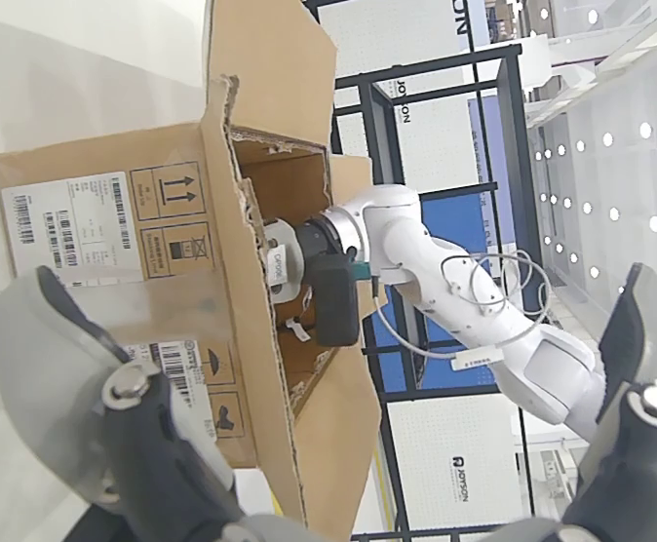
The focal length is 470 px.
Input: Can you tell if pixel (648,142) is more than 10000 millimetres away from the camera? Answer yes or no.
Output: no
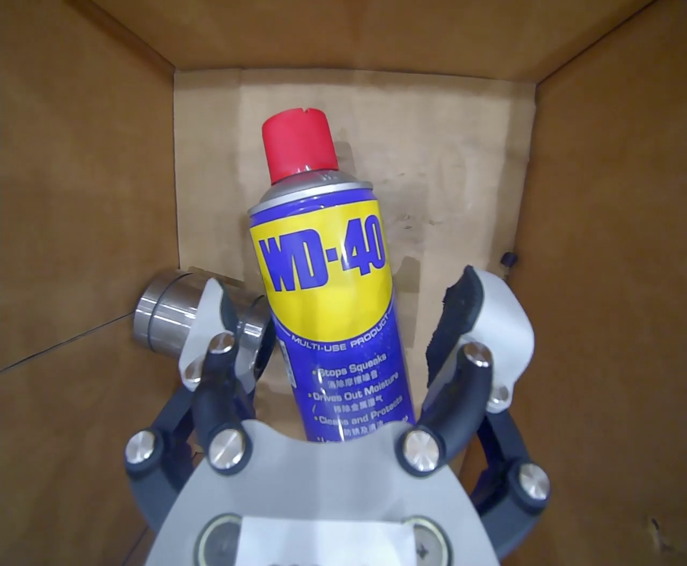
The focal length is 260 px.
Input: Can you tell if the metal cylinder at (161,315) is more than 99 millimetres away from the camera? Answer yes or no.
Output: yes
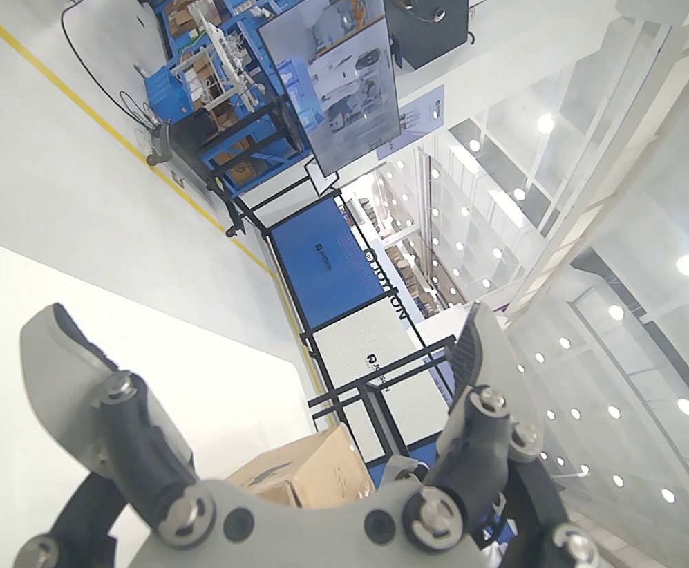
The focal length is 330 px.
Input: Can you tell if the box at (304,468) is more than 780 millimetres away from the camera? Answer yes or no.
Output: no
